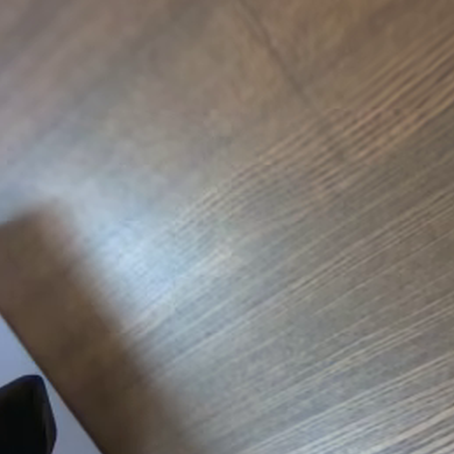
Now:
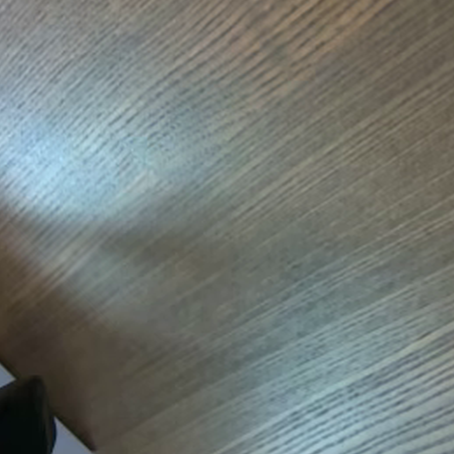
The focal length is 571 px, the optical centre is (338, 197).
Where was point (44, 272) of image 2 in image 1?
[124, 329]
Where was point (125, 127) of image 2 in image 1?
[210, 208]
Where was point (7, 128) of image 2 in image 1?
[114, 206]
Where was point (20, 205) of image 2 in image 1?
[113, 270]
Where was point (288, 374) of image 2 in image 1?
[329, 436]
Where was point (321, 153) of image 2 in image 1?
[370, 237]
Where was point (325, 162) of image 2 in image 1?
[373, 244]
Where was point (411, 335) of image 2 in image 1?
[441, 404]
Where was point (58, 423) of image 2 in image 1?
out of view
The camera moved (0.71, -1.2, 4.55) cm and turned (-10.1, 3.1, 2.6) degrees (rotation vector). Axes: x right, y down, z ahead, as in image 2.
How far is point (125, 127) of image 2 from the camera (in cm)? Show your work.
Match in image 1: (210, 208)
Lens distortion: small
With the camera's turn undone = (210, 208) rotated by (10.1, -3.1, -2.6) degrees = (174, 113)
Disparity in x = 174 - 125 = 49 px
Pixels from centre = 174 - 338 = -164 px
Depth = (focal length × move right - pixels from centre × move ahead) / disparity = (571 × 0.71 - (-164) × 4.55) / 49 = (405.41 - (-746.2)) / 49 = 1151.61 / 49 = 23.5 cm
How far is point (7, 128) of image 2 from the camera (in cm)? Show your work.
Match in image 1: (114, 206)
Lens distortion: small
With the camera's turn undone = (114, 206) rotated by (10.1, -3.1, -2.6) degrees = (73, 115)
Disparity in x = 73 - 7 = 66 px
Pixels from centre = 73 - 338 = -265 px
Depth = (focal length × move right - pixels from centre × move ahead) / disparity = (571 × 0.71 - (-265) × 4.55) / 66 = (405.41 - (-1205.75)) / 66 = 1611.16 / 66 = 24.4 cm
